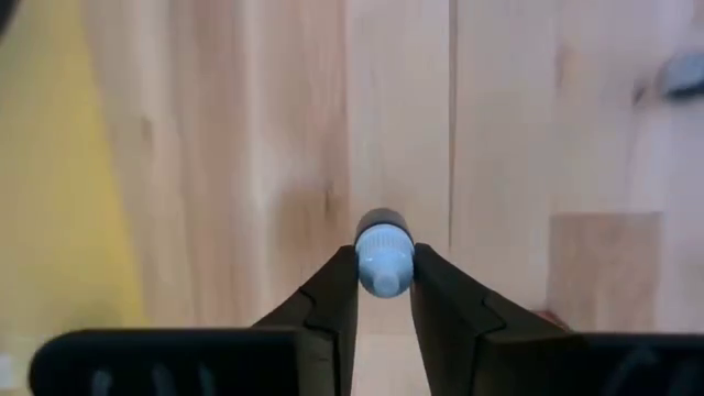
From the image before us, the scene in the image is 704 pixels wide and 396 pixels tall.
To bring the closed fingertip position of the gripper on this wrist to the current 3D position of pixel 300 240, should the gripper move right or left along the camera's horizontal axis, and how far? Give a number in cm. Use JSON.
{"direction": "left", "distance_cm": 3.5}

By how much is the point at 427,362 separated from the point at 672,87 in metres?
0.151

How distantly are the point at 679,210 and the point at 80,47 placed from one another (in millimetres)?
273

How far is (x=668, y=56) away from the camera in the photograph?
0.468 feet

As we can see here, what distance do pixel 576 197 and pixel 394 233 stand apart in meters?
0.099

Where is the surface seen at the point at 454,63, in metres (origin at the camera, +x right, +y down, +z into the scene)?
(0.042, -0.058, 0.149)

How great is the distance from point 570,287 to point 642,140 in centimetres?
6.9

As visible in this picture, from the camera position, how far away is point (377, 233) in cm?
10.0

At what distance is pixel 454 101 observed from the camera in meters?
0.151

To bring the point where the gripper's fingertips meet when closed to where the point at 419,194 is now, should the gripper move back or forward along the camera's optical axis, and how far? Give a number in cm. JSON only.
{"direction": "forward", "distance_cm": 4.7}

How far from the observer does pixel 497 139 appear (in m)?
0.152

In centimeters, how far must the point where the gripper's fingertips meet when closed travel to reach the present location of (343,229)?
5.4

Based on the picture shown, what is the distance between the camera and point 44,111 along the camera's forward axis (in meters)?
0.165

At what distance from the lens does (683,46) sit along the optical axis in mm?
142

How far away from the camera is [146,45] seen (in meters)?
0.158

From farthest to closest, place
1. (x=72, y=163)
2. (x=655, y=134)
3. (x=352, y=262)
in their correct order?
(x=72, y=163) → (x=655, y=134) → (x=352, y=262)

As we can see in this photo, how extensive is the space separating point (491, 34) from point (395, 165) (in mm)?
67

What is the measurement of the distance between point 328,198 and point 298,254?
0.030 meters

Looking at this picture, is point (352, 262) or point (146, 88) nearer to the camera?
point (352, 262)

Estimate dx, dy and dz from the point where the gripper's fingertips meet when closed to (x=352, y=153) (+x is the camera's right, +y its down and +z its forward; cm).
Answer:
(-1.1, -4.0, 4.7)

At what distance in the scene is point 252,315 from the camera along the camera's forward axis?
0.556 ft

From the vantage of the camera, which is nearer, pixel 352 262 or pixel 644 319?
pixel 352 262

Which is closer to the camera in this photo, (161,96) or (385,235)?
(385,235)

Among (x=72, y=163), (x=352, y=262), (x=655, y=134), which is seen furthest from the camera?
(x=72, y=163)

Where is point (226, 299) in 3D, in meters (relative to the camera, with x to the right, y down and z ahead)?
(-0.061, 0.047, 0.170)

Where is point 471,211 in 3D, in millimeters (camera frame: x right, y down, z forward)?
(51, 4, 156)

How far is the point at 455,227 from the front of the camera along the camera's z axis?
0.516ft
